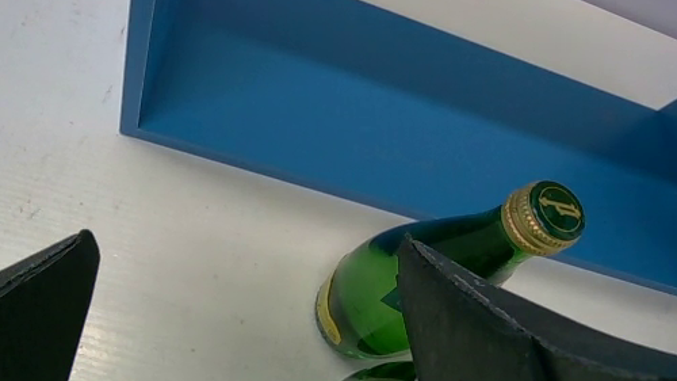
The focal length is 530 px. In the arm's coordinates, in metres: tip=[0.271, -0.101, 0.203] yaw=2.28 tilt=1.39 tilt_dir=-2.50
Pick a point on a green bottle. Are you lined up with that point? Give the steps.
Green bottle: pixel (540, 220)
Going straight down, the gripper lands at: (153, 363)
Offset right in the image ≈ 0.115 m
Offset up in the image ≈ 0.028 m
Image right, in the arm's axes = (cos(yaw), sin(yaw)) = (cos(2.28), sin(2.28)) = (-0.651, 0.759)
Image up, in the arm's axes = (-sin(yaw), cos(yaw)) = (-0.759, -0.651)
Move = offset right × image right + offset up × image up = 0.115 × (-0.651, 0.759) + 0.028 × (-0.759, -0.651) = (-0.096, 0.069) m
Goal = tip + move = (0.271, -0.101) + (-0.096, 0.069) = (0.175, -0.032) m
Distance to move = √((-0.096)² + 0.069²) = 0.118 m
Lined up (within 0.02 m)? 0.118 ≥ 0.02, so no
